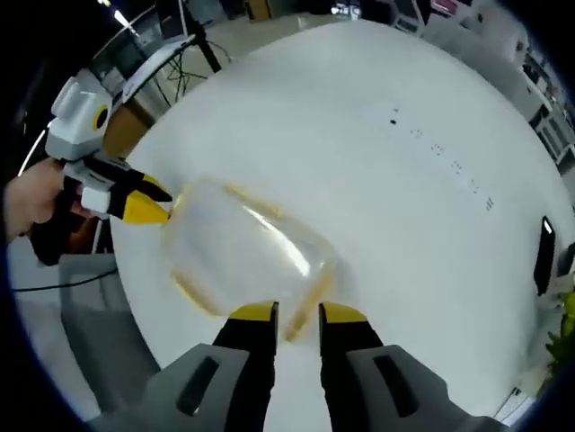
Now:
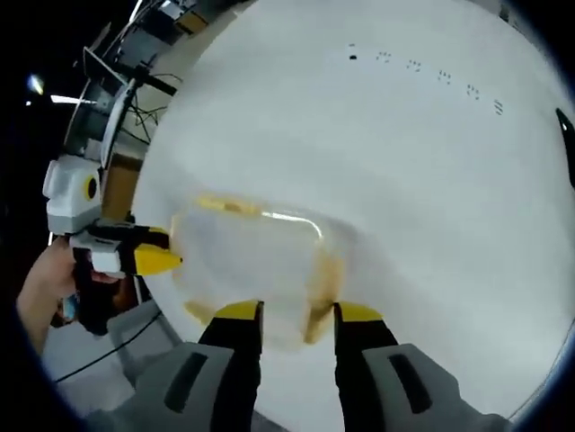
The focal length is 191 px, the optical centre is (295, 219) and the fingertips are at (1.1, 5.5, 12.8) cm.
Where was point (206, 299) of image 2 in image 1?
[191, 273]
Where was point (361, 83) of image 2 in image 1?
[390, 146]
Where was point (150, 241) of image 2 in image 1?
[144, 191]
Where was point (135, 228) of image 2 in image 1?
[130, 171]
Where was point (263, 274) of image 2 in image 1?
[255, 270]
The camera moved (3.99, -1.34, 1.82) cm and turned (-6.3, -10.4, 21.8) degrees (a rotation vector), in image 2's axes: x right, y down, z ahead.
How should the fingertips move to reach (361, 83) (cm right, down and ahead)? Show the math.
Same point in image 1: (390, 146)
Lens distortion: too large to triangulate
Estimated depth ≈ 17.5 cm
Right of the camera ≈ 7.8 cm
Down from the camera ≈ -16.2 cm
Offset = (right, down, depth) - fingertips = (7.8, -16.2, 17.5) - (1.1, 5.5, 12.8) = (6.7, -21.7, 4.7) cm
Is that point where the fingertips would close? no
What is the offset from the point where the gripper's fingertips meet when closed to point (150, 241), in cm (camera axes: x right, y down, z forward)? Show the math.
Same point in image 1: (144, 191)
Lens distortion: too large to triangulate
Estimated depth ≈ 18.1 cm
Right of the camera ≈ -17.6 cm
Down from the camera ≈ 2.7 cm
Offset = (right, down, depth) - fingertips = (-17.6, 2.7, 18.1) - (1.1, 5.5, 12.8) = (-18.7, -2.8, 5.3) cm
Is that point where the fingertips would close? no
